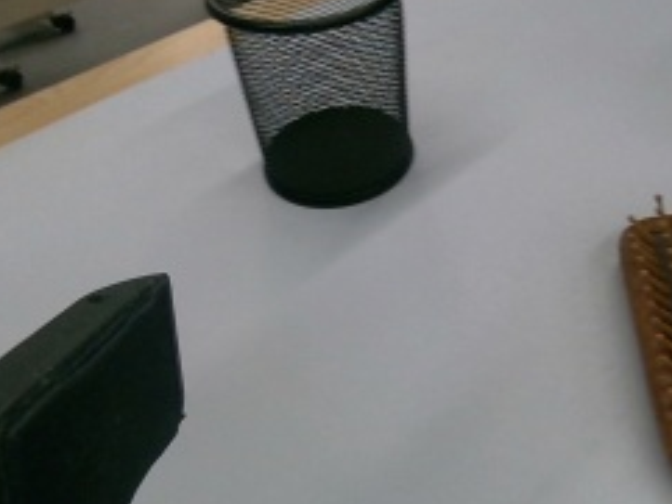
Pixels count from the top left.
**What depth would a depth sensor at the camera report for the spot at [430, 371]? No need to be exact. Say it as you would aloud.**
Two hundred thirty-one millimetres

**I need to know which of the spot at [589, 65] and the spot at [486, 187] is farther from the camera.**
The spot at [589, 65]

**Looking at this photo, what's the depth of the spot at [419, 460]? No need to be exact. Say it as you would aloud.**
Two hundred seven millimetres

